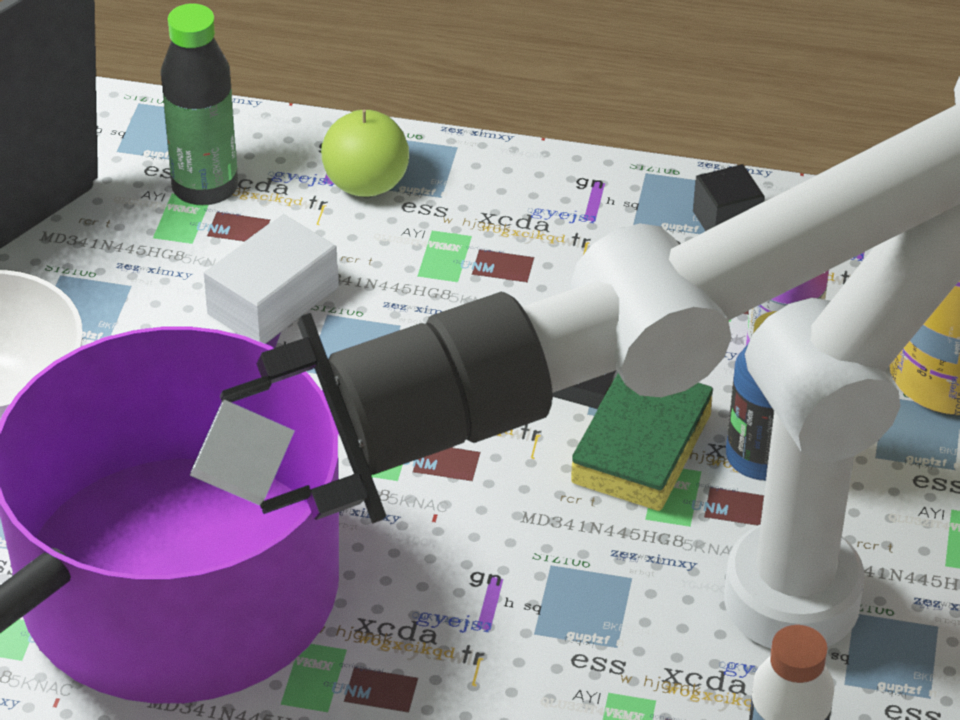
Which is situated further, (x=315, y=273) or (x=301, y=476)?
(x=315, y=273)

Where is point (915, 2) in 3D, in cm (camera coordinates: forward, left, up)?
(310.7, -49.5, 40.6)

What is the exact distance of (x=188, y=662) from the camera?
1562 millimetres

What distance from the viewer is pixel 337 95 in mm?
2983

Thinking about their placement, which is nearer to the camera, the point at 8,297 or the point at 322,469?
the point at 322,469

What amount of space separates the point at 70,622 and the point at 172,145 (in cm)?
42.9

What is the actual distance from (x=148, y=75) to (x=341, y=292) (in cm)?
123.1

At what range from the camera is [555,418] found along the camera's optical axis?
1.75m

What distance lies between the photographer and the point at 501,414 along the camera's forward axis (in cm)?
137.8

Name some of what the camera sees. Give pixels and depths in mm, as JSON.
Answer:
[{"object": "block", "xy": [242, 452], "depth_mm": 1360}]

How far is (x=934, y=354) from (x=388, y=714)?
16.58 inches

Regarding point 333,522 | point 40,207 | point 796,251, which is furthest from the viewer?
point 40,207

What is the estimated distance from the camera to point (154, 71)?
3009 mm

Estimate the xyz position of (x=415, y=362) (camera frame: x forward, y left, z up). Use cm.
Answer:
(136.5, 3.2, -0.1)

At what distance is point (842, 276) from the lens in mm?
1849

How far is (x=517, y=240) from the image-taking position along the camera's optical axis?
1.87m

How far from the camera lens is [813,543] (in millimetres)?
1570

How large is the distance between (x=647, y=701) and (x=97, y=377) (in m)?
0.38
